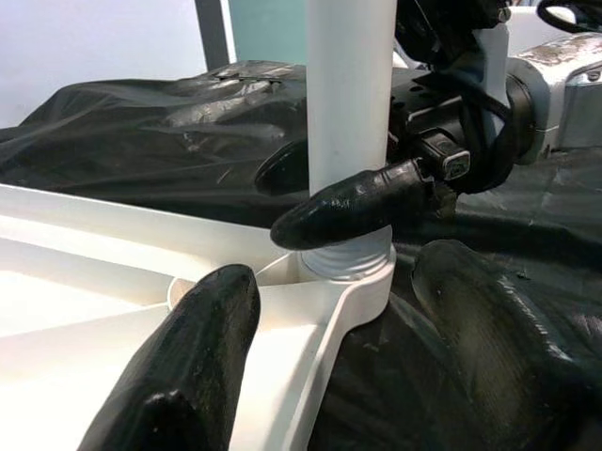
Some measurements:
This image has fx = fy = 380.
In this photo, does the spot at column 89, row 283 lie less than 10 cm from the point the shot was taken from?
A) Yes
B) No
Answer:
B
Give the 3D distance separating the spot at column 329, row 71 and the spot at column 108, row 163.
A) 26.5 cm
B) 48.2 cm
C) 87.4 cm
D) 158.8 cm
Answer:
A
Which one is closer up, the spot at column 398, row 324 or the spot at column 108, row 163?
A) the spot at column 108, row 163
B) the spot at column 398, row 324
Answer:
B
closer one? the spot at column 329, row 71 / the spot at column 523, row 57
A) the spot at column 329, row 71
B) the spot at column 523, row 57
Answer:
A
Report the point-to-point distance between the spot at column 478, row 89 and the spot at column 398, row 324.
A) 4.4 cm
B) 20.6 cm
C) 12.3 cm
D) 7.3 cm
Answer:
C
